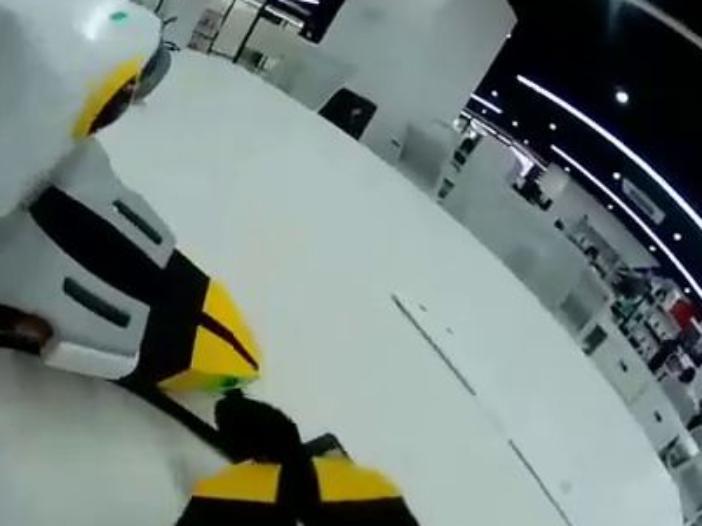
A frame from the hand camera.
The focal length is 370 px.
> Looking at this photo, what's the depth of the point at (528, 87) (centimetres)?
~438.8 centimetres
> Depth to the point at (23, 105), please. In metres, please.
~0.045 metres
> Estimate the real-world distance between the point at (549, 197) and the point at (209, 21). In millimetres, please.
~6345 millimetres
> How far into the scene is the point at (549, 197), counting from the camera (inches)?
~212.4 inches
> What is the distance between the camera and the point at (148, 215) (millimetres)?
~133 millimetres
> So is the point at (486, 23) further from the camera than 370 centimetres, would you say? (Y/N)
N
